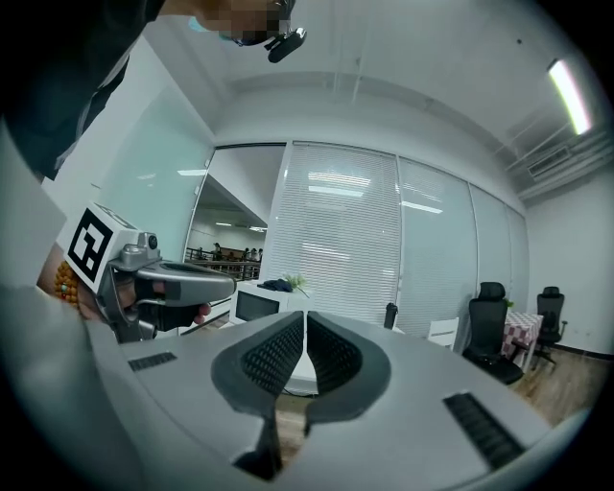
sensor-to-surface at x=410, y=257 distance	41.8 inches.
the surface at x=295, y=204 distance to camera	47.0 inches.
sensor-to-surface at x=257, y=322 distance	3.3 inches.
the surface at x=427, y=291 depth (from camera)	39.7 inches.
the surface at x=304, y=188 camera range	47.8 inches.
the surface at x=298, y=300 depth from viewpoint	25.9 inches.
